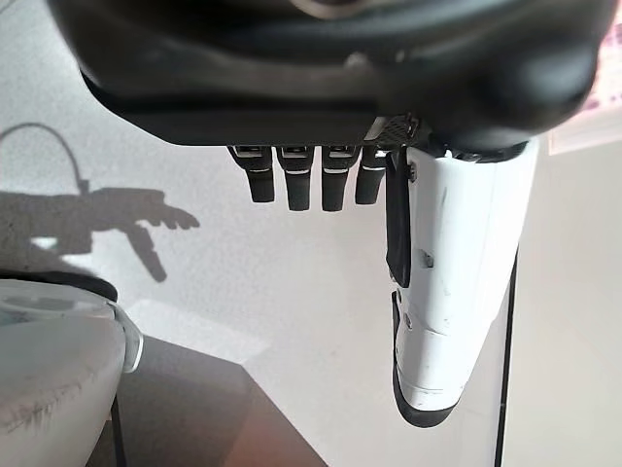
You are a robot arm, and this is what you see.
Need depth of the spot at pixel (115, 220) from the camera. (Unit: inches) 19.5 in
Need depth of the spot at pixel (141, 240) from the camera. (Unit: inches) 20.3 in
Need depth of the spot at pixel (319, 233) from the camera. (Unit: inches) 30.0 in
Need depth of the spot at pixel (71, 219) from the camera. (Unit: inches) 18.1 in
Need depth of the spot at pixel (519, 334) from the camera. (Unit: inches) 57.9 in
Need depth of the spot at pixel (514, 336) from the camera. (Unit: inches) 58.3 in
